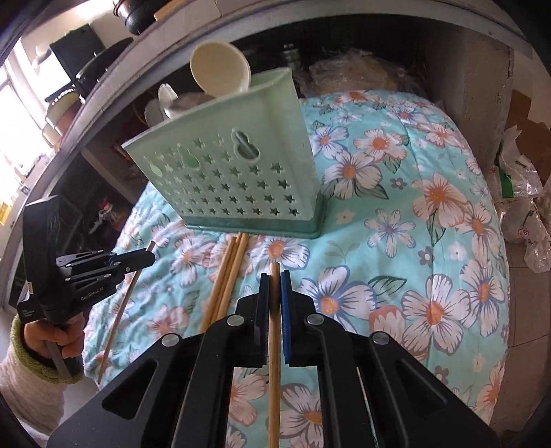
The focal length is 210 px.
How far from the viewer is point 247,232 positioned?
0.747 ft

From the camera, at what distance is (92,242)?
41.15 inches

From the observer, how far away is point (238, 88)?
0.486 ft

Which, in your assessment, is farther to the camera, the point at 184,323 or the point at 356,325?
the point at 184,323

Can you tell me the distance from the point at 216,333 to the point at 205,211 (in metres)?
0.179

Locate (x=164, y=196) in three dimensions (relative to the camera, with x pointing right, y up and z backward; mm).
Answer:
(-134, 39, -235)

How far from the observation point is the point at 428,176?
17.8 centimetres

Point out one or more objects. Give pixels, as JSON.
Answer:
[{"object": "fuzzy cream sleeve", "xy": [20, 372]}]

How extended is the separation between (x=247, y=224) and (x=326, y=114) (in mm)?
229

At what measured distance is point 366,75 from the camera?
32.9cm

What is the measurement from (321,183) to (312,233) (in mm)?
67

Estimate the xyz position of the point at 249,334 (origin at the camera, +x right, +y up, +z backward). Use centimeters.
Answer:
(-0.9, -4.1, -7.4)

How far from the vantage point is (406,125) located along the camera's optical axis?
23.0 centimetres

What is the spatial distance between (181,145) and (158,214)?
0.194 metres

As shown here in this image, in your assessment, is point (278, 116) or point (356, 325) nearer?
point (278, 116)

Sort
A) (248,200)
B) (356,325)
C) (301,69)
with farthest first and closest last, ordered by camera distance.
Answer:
(301,69)
(248,200)
(356,325)

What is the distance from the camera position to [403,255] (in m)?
0.152

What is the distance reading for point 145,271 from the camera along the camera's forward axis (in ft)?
0.858
